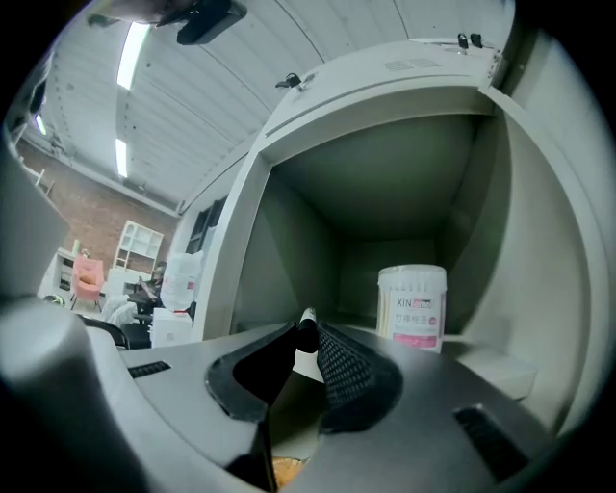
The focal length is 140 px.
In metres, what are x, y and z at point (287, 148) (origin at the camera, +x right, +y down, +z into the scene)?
(-0.025, -0.118, 0.150)

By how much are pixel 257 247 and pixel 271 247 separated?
2.8cm

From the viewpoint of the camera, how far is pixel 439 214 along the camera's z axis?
24.7cm

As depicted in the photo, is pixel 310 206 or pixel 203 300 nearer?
pixel 203 300

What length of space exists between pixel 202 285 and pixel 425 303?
0.186 metres

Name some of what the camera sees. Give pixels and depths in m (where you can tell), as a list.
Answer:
- black band [306,317]
- pink label [413,306]: 0.080 m
- pale grey sheet-metal locker [288,192]: 0.252 m

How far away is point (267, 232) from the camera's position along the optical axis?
209 millimetres

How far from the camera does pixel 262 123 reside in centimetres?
133.3

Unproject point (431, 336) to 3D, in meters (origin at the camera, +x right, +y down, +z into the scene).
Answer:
(0.080, 0.057, 0.069)

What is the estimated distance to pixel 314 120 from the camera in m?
0.117

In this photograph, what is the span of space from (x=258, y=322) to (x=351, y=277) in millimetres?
336

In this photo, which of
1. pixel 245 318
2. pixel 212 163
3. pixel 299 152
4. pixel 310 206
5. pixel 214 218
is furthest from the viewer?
pixel 214 218

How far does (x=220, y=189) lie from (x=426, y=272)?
289.7 centimetres

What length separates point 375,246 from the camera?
0.440m

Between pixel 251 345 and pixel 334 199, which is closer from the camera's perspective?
pixel 251 345

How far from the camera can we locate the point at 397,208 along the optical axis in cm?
26.5

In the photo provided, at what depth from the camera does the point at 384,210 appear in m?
0.281

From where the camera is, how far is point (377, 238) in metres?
0.424
